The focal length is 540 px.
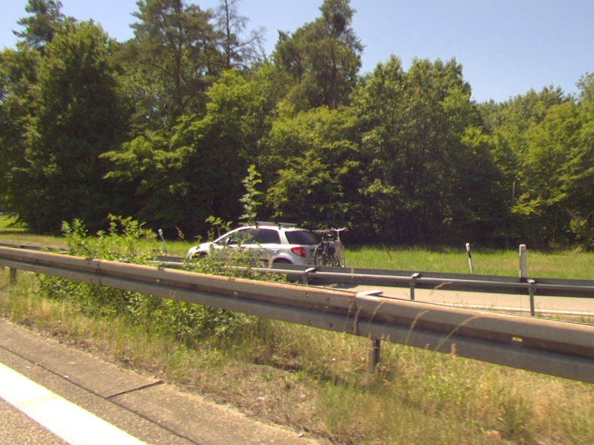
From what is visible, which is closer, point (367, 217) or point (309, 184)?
point (309, 184)

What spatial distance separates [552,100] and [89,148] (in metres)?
37.0

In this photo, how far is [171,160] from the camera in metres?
34.6

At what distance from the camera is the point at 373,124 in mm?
36035

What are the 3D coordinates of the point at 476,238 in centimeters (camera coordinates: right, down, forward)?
(1132, 100, 3338)

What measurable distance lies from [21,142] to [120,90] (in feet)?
25.1

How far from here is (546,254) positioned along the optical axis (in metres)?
31.1

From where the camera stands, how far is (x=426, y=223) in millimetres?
35682

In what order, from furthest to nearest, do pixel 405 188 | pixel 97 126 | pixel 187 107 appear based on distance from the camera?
pixel 187 107
pixel 97 126
pixel 405 188

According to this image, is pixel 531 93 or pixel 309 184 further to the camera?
pixel 531 93

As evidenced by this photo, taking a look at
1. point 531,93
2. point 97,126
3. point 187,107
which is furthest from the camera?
point 531,93

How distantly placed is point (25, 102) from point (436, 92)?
28.8m

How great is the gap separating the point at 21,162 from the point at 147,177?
36.0ft

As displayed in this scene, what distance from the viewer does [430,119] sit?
35.1 metres

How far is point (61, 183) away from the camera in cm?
3874

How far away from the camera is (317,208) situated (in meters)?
34.0

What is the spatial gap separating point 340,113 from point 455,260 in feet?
52.5

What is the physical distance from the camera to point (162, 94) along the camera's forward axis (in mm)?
44332

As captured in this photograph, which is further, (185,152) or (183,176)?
(183,176)

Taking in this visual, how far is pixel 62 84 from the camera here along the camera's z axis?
3887 cm

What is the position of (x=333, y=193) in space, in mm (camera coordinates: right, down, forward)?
(2268, -1776, 33485)

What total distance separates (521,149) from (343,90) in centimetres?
1563

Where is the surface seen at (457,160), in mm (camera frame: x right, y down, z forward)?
(10050, -3742, 32996)
